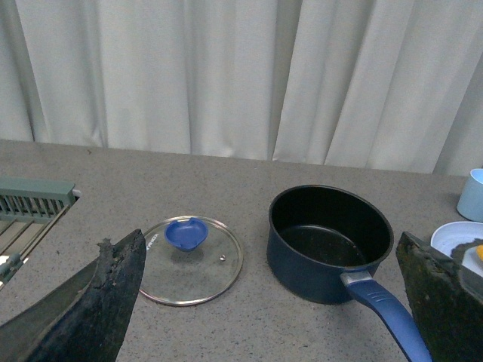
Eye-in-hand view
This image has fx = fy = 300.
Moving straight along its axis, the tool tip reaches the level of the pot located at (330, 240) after 30.8 centimeters.
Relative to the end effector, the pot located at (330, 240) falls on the right.
